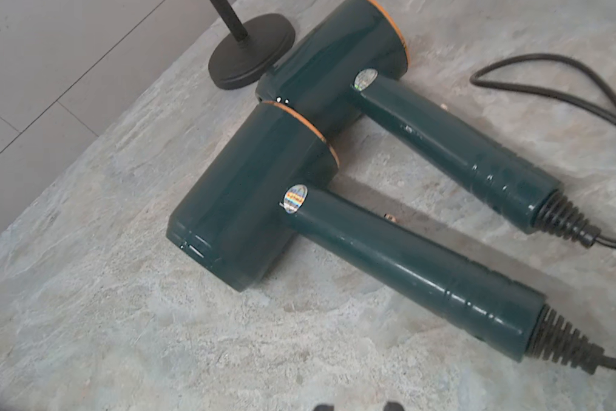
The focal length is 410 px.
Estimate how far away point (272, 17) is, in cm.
52.3
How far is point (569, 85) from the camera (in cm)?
29.2
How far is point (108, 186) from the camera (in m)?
0.472
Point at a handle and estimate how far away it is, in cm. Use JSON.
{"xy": [484, 302], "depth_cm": 19.9}
